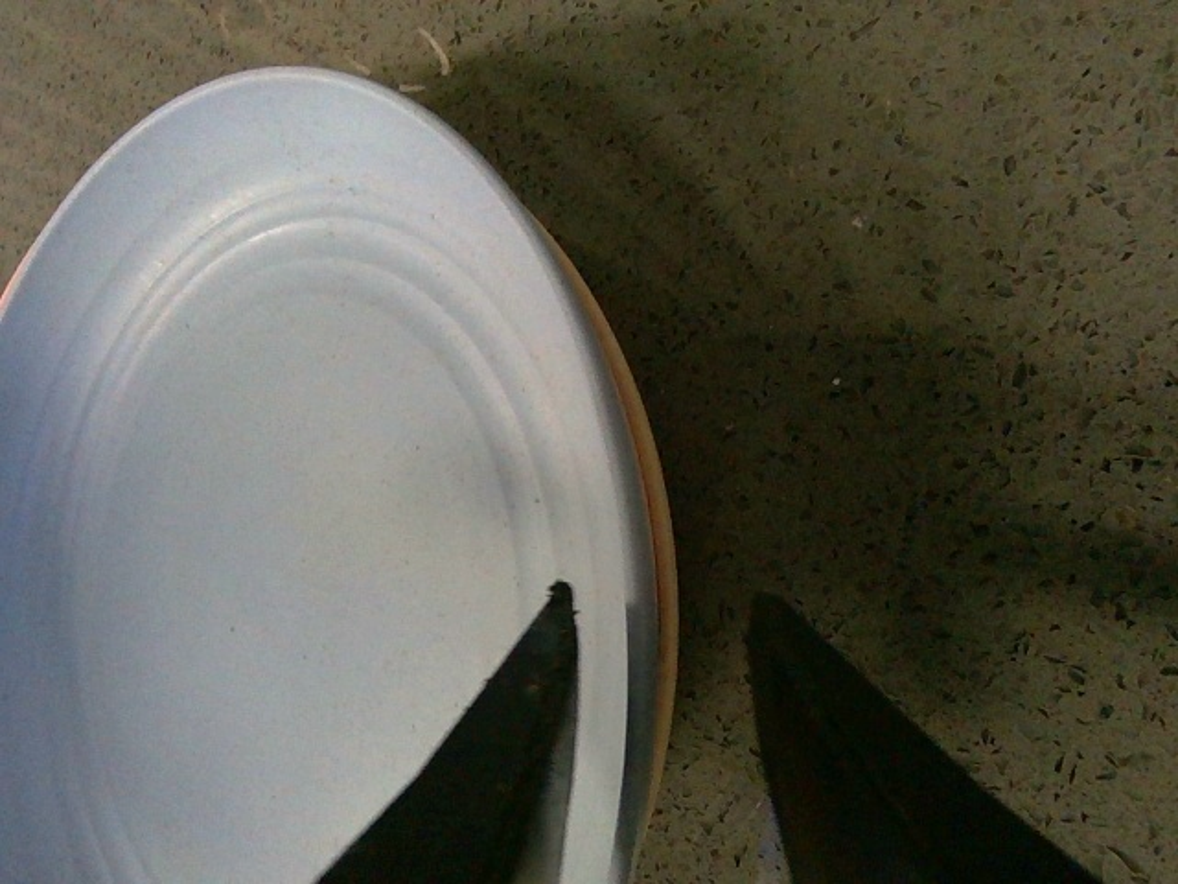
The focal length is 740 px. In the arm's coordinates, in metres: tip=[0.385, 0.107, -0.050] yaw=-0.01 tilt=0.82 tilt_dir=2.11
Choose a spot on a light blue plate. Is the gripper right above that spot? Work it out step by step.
Light blue plate: pixel (278, 518)
Going straight down, the gripper lands at: (655, 614)
Gap right in the picture ≈ -0.103 m
Gap up in the picture ≈ 0.015 m
Picture right, in the arm's axes = (cos(yaw), sin(yaw)) = (cos(-0.01), sin(-0.01)) = (1.000, -0.010)
Picture up, in the arm's axes = (-sin(yaw), cos(yaw)) = (0.010, 1.000)
Move = gap right · picture right + gap up · picture up = -0.103 · (1.000, -0.010) + 0.015 · (0.010, 1.000) = (-0.103, 0.016) m
Goal = tip + move = (0.385, 0.107) + (-0.103, 0.016) = (0.282, 0.123) m
Length of the move = √((-0.103)² + 0.016²) = 0.104 m
Lined up (within 0.02 m)? 0.104 ≥ 0.02, so no
